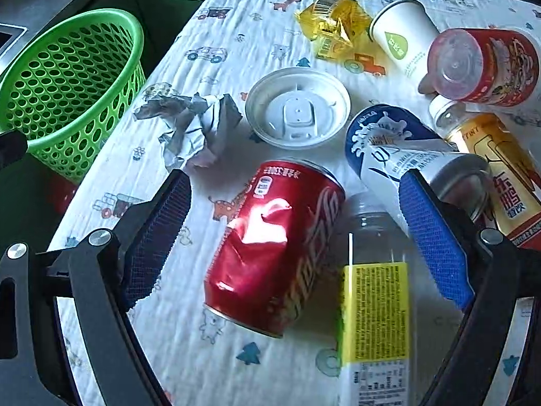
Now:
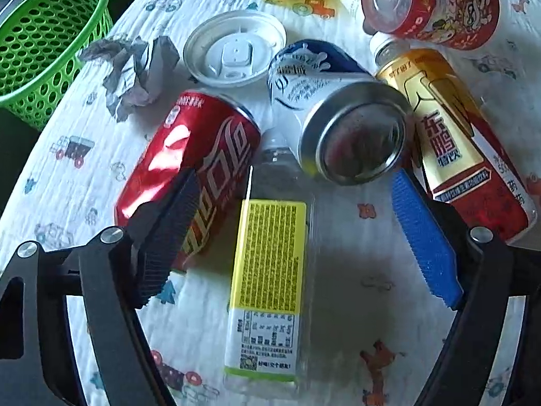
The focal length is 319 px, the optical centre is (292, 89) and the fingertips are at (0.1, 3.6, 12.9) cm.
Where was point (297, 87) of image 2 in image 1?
[402, 161]
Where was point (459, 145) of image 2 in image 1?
[523, 199]
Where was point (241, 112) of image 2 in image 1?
[332, 180]
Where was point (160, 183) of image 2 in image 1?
[266, 258]
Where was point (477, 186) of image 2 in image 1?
[539, 232]
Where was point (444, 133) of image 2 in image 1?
[511, 190]
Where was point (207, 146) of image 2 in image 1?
[308, 218]
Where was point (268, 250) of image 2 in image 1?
[378, 307]
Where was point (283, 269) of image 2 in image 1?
[392, 322]
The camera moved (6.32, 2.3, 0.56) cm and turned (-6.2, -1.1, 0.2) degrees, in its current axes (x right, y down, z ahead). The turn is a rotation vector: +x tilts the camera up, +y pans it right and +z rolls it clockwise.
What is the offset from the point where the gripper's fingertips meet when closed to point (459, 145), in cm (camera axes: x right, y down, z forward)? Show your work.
Match in image 1: (523, 199)
Lens distortion: too large to triangulate
Depth by eye ≈ 16.0 cm
Right of the camera ≈ 9.4 cm
Down from the camera ≈ 3.1 cm
Offset = (right, down, depth) − fingertips = (9.4, 3.1, 16.0) − (0.1, 3.6, 12.9) = (9.3, -0.5, 3.1) cm
Is that point where the fingertips would close? no
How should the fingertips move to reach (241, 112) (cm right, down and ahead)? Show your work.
Match in image 1: (332, 180)
Lens distortion: small
With the camera's turn undone = (332, 180) rotated by (6.2, 1.1, -0.2) degrees = (337, 144)
Disparity in x = 337 − 241 = 96 px
Pixels from centre = 337 − 292 = 45 px
Depth = (focal length × move right − pixels from centre × move ahead) ÷ disparity = (319 × 6.32 − 45 × 0.56) ÷ 96 = (2016.08 − 25.2) ÷ 96 = 1990.88 ÷ 96 = 20.7 cm
Right of the camera = (x − centre x) × depth ÷ focal length = (241 − 292) × 20.7 ÷ 319 = -3.3 cm
Down from the camera = (y − centre y) × depth ÷ focal length = (112 − 89) × 20.7 ÷ 319 = 1.5 cm
Offset = (right, down, depth) − fingertips = (-3.3, 1.5, 20.7) − (0.1, 3.6, 12.9) = (-3.4, -2.1, 7.8) cm
Is that point where the fingertips would close? no
